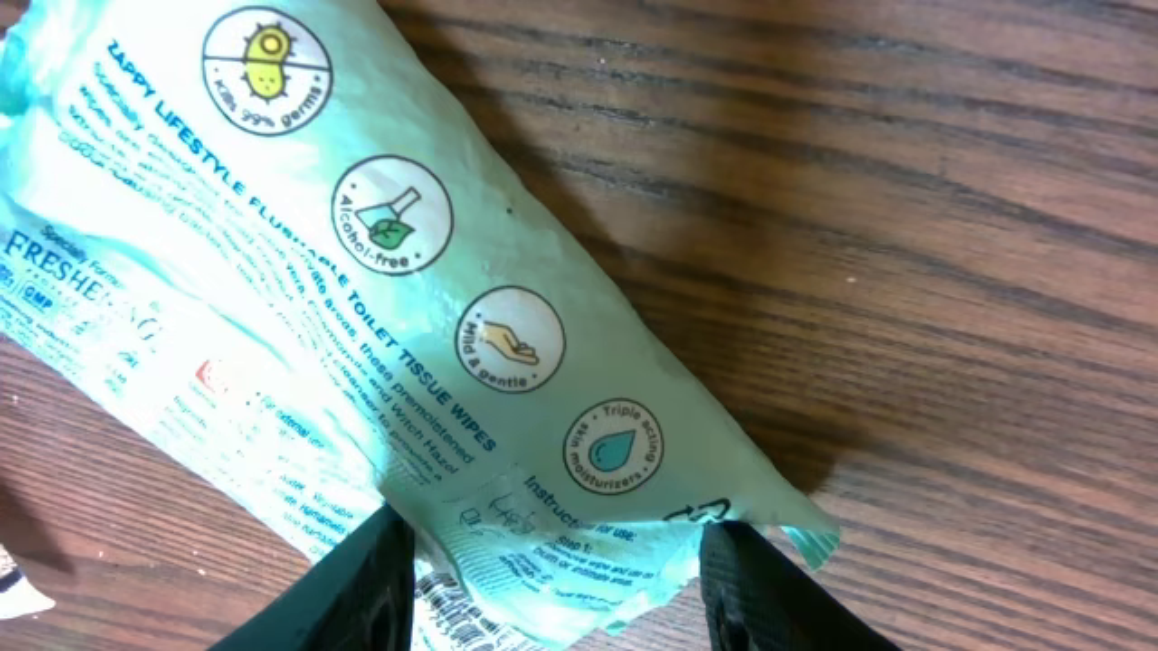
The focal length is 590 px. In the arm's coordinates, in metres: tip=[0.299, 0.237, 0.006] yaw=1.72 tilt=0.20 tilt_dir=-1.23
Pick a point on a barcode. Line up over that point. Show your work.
Barcode: at (453, 608)
Going straight down, the gripper lands at: (572, 538)
Error right in the picture ≈ -0.019 m
Error up in the picture ≈ -0.011 m
Picture right, in the arm's axes = (cos(yaw), sin(yaw)) = (cos(1.72), sin(1.72)) = (-0.149, 0.989)
Picture up, in the arm's axes = (-sin(yaw), cos(yaw)) = (-0.989, -0.149)
Move = error right × picture right + error up × picture up = -0.019 × (-0.149, 0.989) + (-0.011) × (-0.989, -0.149) = (0.014, -0.017) m
New position = tip + move = (0.299, 0.237) + (0.014, -0.017) = (0.313, 0.220) m
Distance to move = √(0.014² + (-0.017)²) = 0.022 m
Lined up to begin with (within 0.02 m)? 0.022 ≥ 0.02, so no
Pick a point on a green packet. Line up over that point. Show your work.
Green packet: at (295, 277)
Going straight down, the gripper lands at: (572, 538)
Error right in the picture ≈ -0.031 m
Error up in the picture ≈ 0.048 m
Picture right, in the arm's axes = (cos(yaw), sin(yaw)) = (cos(1.72), sin(1.72)) = (-0.149, 0.989)
Picture up, in the arm's axes = (-sin(yaw), cos(yaw)) = (-0.989, -0.149)
Move = error right × picture right + error up × picture up = -0.031 × (-0.149, 0.989) + 0.048 × (-0.989, -0.149) = (-0.043, -0.038) m
New position = tip + move = (0.299, 0.237) + (-0.043, -0.038) = (0.256, 0.199) m
Distance to move = √((-0.043)² + (-0.038)²) = 0.057 m
Lined up to begin with (within 0.02 m)? 0.057 ≥ 0.02, so no
